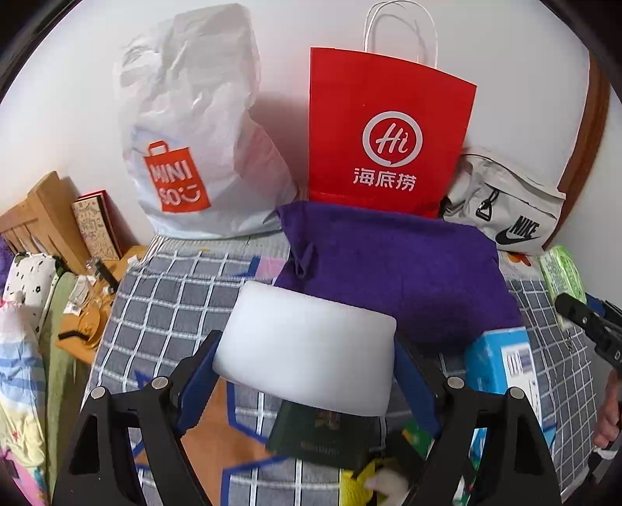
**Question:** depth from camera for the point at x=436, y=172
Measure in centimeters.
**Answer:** Somewhere near 30.1 centimeters.

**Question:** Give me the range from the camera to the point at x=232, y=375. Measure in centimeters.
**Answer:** 8.8 centimeters from the camera.

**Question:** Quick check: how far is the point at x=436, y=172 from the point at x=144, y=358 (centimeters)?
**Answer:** ~47.4 centimeters

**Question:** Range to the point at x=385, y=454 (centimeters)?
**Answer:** It's roughly 17.5 centimeters from the lens.

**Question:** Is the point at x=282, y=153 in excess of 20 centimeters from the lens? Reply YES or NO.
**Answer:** YES

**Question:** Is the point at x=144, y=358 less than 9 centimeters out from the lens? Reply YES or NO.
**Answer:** NO

